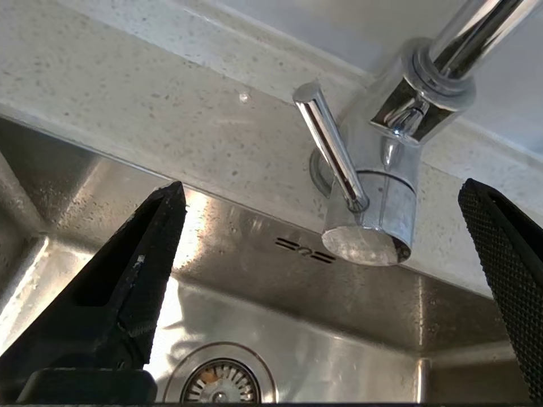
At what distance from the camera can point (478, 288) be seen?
0.279 m

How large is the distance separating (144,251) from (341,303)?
0.319 m

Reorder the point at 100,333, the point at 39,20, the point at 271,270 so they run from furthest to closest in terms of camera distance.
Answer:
the point at 271,270, the point at 39,20, the point at 100,333

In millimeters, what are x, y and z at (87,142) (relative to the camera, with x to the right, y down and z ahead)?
(-113, -38, 234)

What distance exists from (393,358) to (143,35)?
0.442m

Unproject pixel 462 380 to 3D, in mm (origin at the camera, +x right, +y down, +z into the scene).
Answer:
(205, 191, 381)

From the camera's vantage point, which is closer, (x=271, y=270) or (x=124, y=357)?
(x=124, y=357)

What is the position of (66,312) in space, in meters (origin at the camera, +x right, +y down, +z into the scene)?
(-0.041, 0.022, 0.075)

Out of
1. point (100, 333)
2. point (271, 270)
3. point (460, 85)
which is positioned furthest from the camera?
point (271, 270)

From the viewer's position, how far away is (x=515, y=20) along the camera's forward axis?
14.1 cm

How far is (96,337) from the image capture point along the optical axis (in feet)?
0.231

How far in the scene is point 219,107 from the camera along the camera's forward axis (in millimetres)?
264

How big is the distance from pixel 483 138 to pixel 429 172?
1.86 inches

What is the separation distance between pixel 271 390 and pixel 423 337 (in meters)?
0.185

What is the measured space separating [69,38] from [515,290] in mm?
279

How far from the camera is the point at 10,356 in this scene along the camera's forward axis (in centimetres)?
6.7

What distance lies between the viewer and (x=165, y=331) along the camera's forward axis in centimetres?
41.2

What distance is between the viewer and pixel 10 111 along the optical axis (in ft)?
0.738

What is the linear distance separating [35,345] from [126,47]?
9.30 inches

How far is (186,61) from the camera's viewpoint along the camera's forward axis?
26.8 cm

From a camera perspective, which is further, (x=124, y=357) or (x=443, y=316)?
(x=443, y=316)

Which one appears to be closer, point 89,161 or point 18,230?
point 89,161

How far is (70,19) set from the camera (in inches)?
9.89
